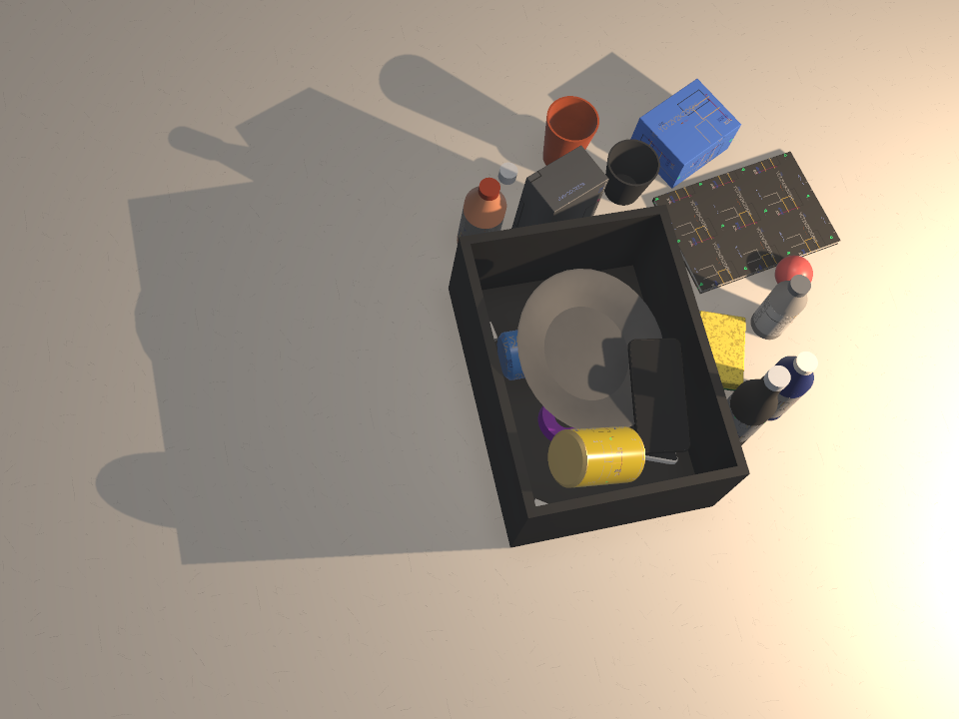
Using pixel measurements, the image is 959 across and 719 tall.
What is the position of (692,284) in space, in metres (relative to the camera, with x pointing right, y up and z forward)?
(0.326, 0.115, 1.898)

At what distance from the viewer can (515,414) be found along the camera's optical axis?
1.786 m

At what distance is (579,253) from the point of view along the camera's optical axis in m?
1.805

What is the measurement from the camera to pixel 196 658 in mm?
1619

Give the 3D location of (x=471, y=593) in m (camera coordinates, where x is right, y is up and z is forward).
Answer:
(-0.012, -0.319, 1.689)

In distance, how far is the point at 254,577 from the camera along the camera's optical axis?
1.665m

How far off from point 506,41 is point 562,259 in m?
0.433

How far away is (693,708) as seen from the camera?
1667mm

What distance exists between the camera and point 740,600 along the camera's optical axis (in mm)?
1727

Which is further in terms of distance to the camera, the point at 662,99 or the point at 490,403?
the point at 662,99

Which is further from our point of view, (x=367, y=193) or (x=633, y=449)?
(x=367, y=193)

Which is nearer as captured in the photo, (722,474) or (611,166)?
(722,474)

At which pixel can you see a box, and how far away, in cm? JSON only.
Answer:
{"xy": [561, 191], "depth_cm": 174.0}

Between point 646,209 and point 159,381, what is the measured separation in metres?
0.727

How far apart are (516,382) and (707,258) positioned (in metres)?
0.365

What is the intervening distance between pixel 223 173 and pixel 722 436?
33.04 inches

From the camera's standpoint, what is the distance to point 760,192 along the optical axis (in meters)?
1.957

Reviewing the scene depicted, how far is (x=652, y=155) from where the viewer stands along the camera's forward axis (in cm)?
188.2
